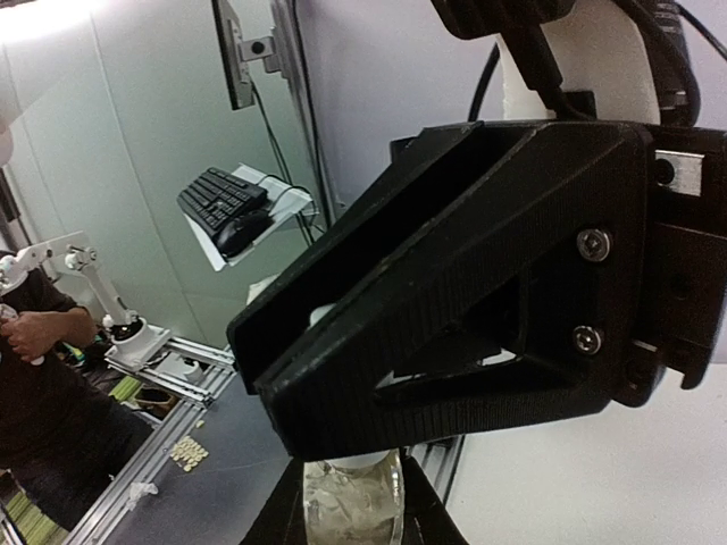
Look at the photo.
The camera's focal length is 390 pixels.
Input: Give the depth of the bottle at (352, 505) relative to the camera. Report lengths in centimetres. Tell me briefly.
Output: It's 7 cm away.
Input: please estimate depth for the surface at (583, 385)
Report lengths in centimetres. Tell me briefly.
Output: I'd estimate 8 cm.
Input: What's the spatial distance between the surface at (626, 437) and the bottle at (352, 505)? Report lengths in centimetres. Tell me briefly.
Output: Somewhere around 67 cm.
Input: Can you tell if the surface at (626, 437) is closer to the camera than the surface at (40, 90)?
Output: Yes.
Input: From the surface at (583, 385), how far is the surface at (621, 265)? Report lengths in centimetres. Tell me briefly.
Output: Close to 3 cm.
Input: Taking depth into account, what's the distance between the surface at (571, 305) and the surface at (40, 90)? Report lengths in centimetres. Tell me briefly.
Output: Estimated: 242 cm.
